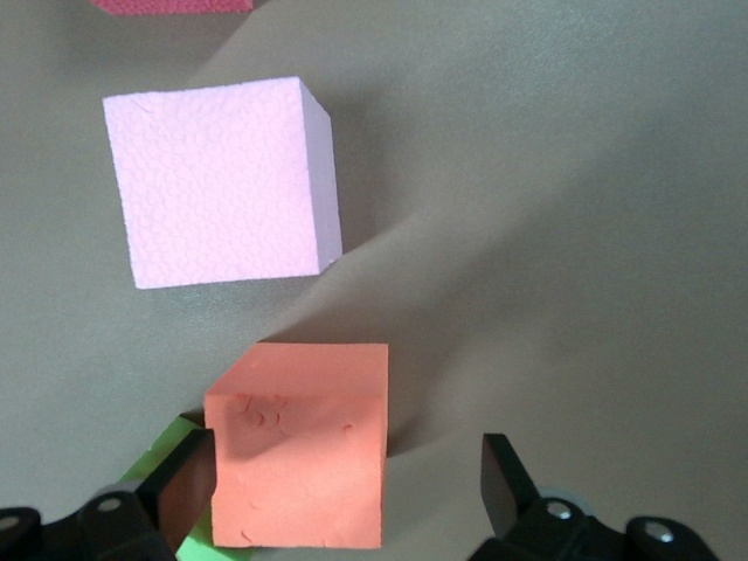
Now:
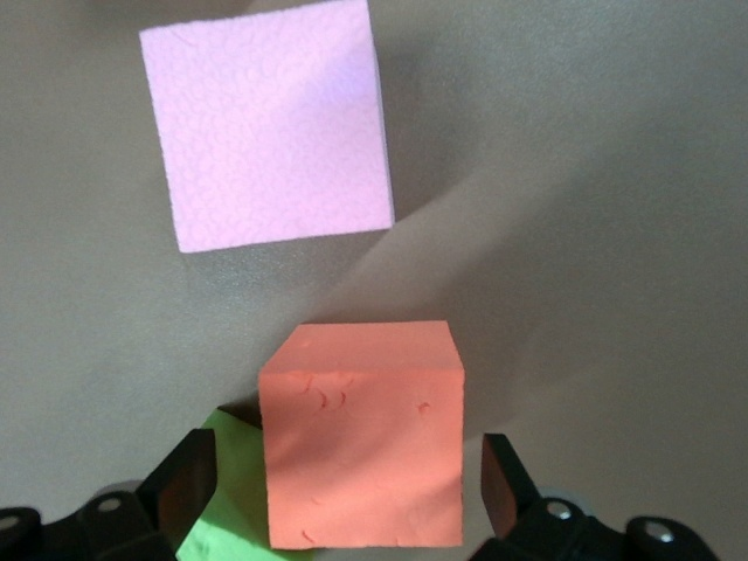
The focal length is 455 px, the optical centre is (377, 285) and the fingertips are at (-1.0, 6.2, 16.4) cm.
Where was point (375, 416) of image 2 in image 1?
[305, 434]
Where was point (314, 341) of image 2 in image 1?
[262, 362]
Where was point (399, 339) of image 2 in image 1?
[338, 362]
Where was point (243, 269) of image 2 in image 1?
[205, 291]
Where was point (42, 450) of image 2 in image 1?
[17, 449]
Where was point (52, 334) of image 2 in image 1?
[28, 344]
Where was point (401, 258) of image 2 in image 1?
[348, 286]
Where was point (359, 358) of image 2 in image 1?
[297, 381]
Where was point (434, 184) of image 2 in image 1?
[379, 220]
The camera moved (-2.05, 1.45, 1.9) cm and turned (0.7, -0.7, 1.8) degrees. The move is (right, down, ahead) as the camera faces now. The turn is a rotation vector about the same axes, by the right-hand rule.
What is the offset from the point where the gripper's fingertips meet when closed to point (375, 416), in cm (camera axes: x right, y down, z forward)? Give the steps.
Same point in image 1: (305, 434)
Lens distortion: small
Corrected for the turn = (305, 434) rotated by (-0.7, 0.7, -1.8) degrees = (315, 442)
Disparity in x = 315 - 375 = -60 px
Pixels from centre = 315 - 377 = -62 px
Depth = (focal length * move right - pixels from centre * move ahead) / disparity = (455 * (-2.05) - (-62) * 1.9) / (-60) = (-932.75 - (-117.8)) / (-60) = -814.95 / (-60) = 13.6 cm
Right of the camera = (x - centre x) * depth / focal length = (375 - 377) * 13.6 / 455 = -0.1 cm
Down from the camera = (y - centre y) * depth / focal length = (416 - 285) * 13.6 / 455 = 3.9 cm
Offset = (right, down, depth) - fingertips = (-0.1, 3.9, 13.6) - (-1.0, 6.2, 16.4) = (0.9, -2.3, -2.8) cm
If I closed now, would that point be between the fingertips? no
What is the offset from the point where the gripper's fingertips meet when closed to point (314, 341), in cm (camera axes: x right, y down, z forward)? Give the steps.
Same point in image 1: (262, 362)
Lens distortion: small
Corrected for the turn = (262, 362) rotated by (-0.7, 0.7, -1.8) degrees = (270, 371)
Disparity in x = 270 - 314 = -44 px
Pixels from centre = 270 - 377 = -107 px
Depth = (focal length * move right - pixels from centre * move ahead) / disparity = (455 * (-2.05) - (-107) * 1.9) / (-44) = (-932.75 - (-203.3)) / (-44) = -729.45 / (-44) = 16.6 cm
Right of the camera = (x - centre x) * depth / focal length = (314 - 377) * 16.6 / 455 = -2.3 cm
Down from the camera = (y - centre y) * depth / focal length = (341 - 285) * 16.6 / 455 = 2.0 cm
Offset = (right, down, depth) - fingertips = (-2.3, 2.0, 16.6) - (-1.0, 6.2, 16.4) = (-1.3, -4.2, 0.2) cm
If I closed now, would that point be between the fingertips? no
